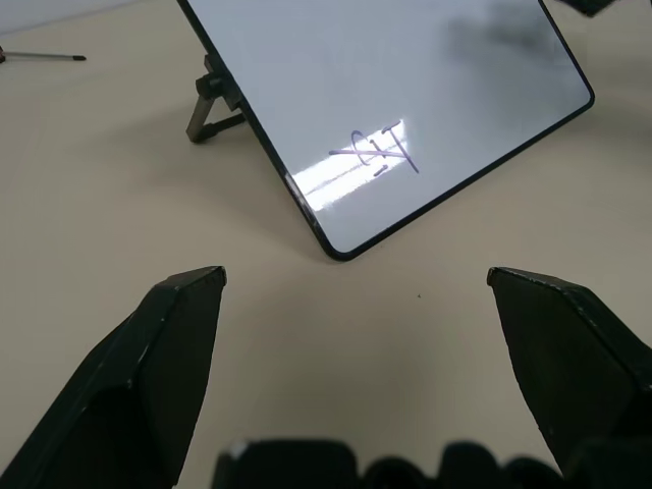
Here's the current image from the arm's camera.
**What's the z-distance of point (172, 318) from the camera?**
approx. 7 centimetres

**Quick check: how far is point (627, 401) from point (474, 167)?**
approx. 25 centimetres

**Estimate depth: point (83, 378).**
approx. 6 centimetres

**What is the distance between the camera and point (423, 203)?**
approx. 27 centimetres

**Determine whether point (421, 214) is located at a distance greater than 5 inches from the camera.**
yes

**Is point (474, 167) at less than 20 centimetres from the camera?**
no

